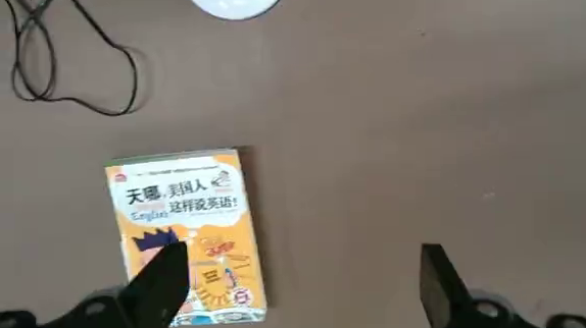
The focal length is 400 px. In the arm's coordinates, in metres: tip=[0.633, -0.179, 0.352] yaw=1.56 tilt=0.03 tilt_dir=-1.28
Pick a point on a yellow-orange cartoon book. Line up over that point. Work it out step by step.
Yellow-orange cartoon book: pixel (186, 197)
Going straight down, the gripper lands at: (334, 122)
Error right in the picture ≈ -0.190 m
Error up in the picture ≈ -0.093 m
Picture right, in the arm's axes = (cos(yaw), sin(yaw)) = (cos(1.56), sin(1.56)) = (0.011, 1.000)
Picture up, in the arm's axes = (-sin(yaw), cos(yaw)) = (-1.000, 0.011)
Move = error right × picture right + error up × picture up = -0.190 × (0.011, 1.000) + (-0.093) × (-1.000, 0.011) = (0.091, -0.191) m
New position = tip + move = (0.633, -0.179) + (0.091, -0.191) = (0.724, -0.370) m
Length of the move = √(0.091² + (-0.191)²) = 0.212 m
Lined up before moving (within 0.02 m)? 0.212 ≥ 0.02, so no
